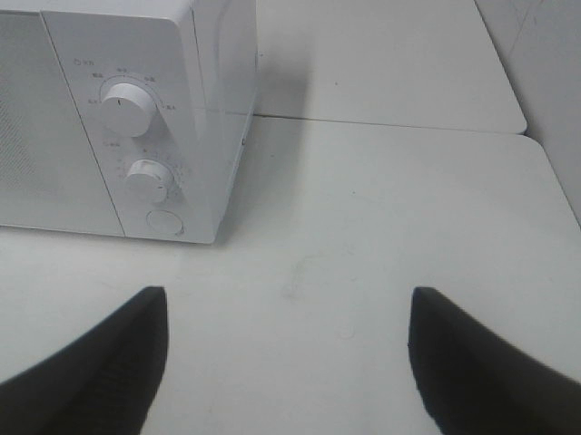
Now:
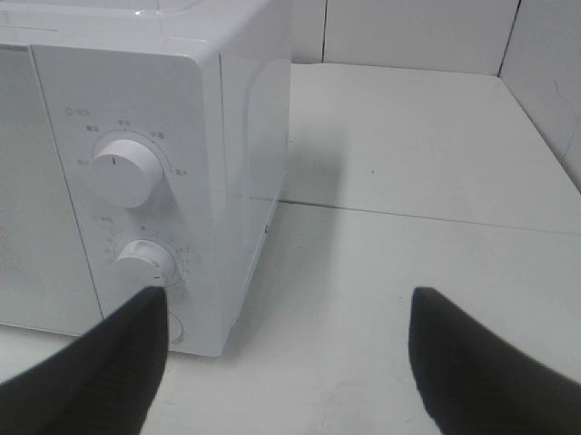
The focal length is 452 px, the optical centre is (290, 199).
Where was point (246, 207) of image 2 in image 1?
[224, 126]
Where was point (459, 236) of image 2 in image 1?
[407, 138]
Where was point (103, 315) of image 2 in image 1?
[118, 218]
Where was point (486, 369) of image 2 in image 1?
on the gripper
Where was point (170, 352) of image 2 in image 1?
[173, 243]
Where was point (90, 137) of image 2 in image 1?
[96, 82]
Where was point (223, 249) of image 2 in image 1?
[208, 163]
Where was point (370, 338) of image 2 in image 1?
[329, 224]
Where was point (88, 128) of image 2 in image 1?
[94, 75]
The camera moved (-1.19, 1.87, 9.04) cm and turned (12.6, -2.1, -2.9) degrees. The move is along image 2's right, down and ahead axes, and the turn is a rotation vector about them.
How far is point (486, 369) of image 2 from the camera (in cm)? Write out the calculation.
Same point in image 1: it moves with the camera, so can't triangulate
Depth ≈ 8.3 cm
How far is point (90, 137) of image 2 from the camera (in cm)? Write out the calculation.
Same point in image 1: (96, 82)
Lens distortion: small
Corrected for the turn = (96, 82) rotated by (-12.6, 2.1, 2.9) degrees = (125, 176)
Disparity in y = 176 − 137 = 39 px
Pixels from centre = 176 − 199 = -23 px
Depth = (focal length × move down − pixels from centre × move ahead) / disparity = (452 × 1.87 − (-23) × 9.04) / 39 = (845.24 − (-207.92)) / 39 = 1053.16 / 39 = 27.0 cm
